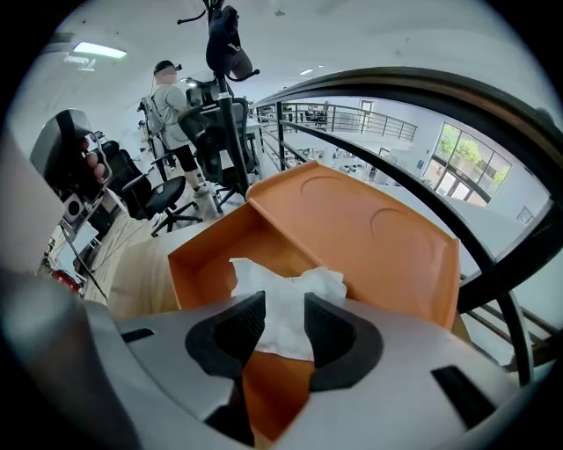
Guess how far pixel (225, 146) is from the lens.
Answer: 86.2 cm from the camera.
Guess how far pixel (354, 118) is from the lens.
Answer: 385.1 cm from the camera.
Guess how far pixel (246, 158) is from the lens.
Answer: 103.8 cm from the camera.
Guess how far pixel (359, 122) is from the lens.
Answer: 401.0 cm from the camera.
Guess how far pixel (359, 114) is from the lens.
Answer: 367.7 cm from the camera.
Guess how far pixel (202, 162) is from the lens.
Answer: 93.6 cm from the camera.
